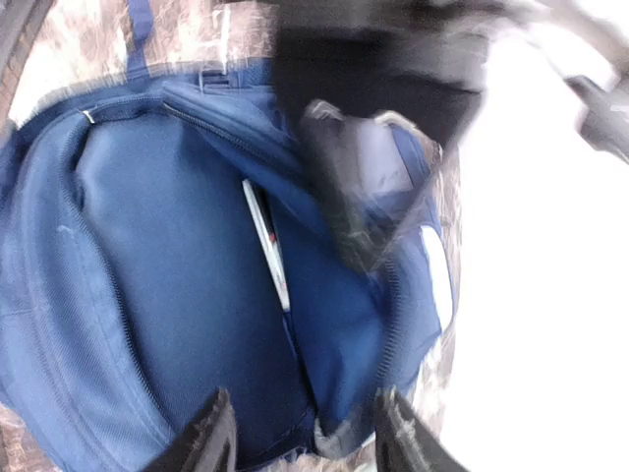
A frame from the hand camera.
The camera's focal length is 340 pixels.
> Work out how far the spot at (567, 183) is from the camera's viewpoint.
about 48.2 centimeters
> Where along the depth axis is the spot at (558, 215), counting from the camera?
about 49.4 centimeters
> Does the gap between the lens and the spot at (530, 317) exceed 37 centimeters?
yes
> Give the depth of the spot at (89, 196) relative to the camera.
about 16.4 centimeters
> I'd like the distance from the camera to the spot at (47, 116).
about 15.5 centimeters
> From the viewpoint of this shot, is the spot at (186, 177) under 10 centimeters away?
no
